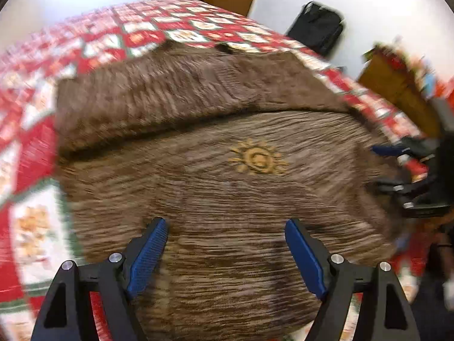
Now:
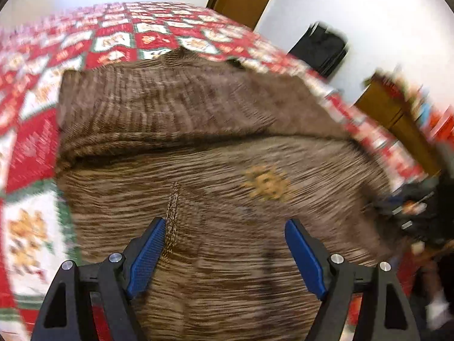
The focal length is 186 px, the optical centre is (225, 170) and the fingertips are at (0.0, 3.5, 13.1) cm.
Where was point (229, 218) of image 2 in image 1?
[212, 194]
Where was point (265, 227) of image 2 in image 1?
[252, 201]
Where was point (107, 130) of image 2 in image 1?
[96, 124]
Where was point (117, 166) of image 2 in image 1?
[107, 154]
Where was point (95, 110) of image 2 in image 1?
[85, 109]
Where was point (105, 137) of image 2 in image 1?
[95, 131]
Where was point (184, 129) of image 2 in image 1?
[169, 114]
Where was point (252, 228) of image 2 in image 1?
[237, 202]
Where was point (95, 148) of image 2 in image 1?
[87, 141]
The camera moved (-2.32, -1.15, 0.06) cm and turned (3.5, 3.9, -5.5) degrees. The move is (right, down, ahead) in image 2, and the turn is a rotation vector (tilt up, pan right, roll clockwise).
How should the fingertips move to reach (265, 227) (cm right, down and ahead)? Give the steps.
Same point in image 1: (252, 201)
Lens distortion: small
Without the rotation = (252, 201) rotated by (-3.5, -3.9, 5.5) degrees = (236, 214)
Disparity in x = 236 - 265 = -29 px
Pixels from centre = 236 - 225 = 11 px
Depth = (focal length * move right - pixels from centre * move ahead) / disparity = (186 * (-2.32) - 11 * 0.06) / (-29) = (-431.52 - 0.66) / (-29) = -432.18 / (-29) = 14.9 cm
Right of the camera ~ 3.4 cm
Down from the camera ~ 4.8 cm
From the fingertips = (right, down, depth) - fingertips = (3.4, 4.8, 14.9) - (0.0, 3.5, 13.1) = (3.4, 1.3, 1.8) cm
Between the fingers? maybe
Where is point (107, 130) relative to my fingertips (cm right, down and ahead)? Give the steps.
Same point in image 1: (96, 124)
Lens distortion: too large to triangulate
Depth by eye ~ 12.2 cm
Right of the camera ~ -9.3 cm
Down from the camera ~ -3.2 cm
From the fingertips = (right, down, depth) - fingertips = (-9.3, -3.2, 12.2) - (0.0, 3.5, 13.1) = (-9.3, -6.7, -0.9) cm
Between the fingers? no
